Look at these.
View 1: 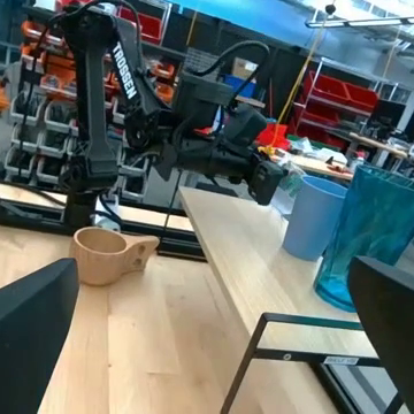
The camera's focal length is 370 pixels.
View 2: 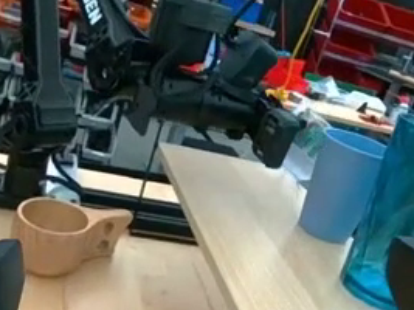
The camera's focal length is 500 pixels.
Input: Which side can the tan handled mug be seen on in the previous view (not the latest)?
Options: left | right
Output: left
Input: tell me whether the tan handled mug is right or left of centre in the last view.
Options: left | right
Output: left
